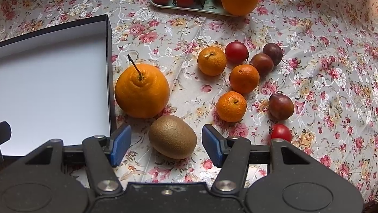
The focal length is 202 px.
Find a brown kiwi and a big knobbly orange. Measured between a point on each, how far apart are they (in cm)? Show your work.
Brown kiwi: at (173, 136), depth ≈ 20.6 cm
Big knobbly orange: at (142, 88), depth ≈ 21.5 cm
Difference across the image ≈ 6.1 cm
Depth difference = 21.5 − 20.6 = 0.9 cm
Distance = √(difference across the image² + depth difference²) = √(6.1² + 0.9²) = 6.2 cm
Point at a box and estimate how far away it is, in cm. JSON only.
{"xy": [109, 53], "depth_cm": 27.6}
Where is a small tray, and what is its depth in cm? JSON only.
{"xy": [198, 7], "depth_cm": 35.9}
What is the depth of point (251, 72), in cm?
25.1
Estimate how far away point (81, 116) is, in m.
0.258
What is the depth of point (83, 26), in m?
0.303
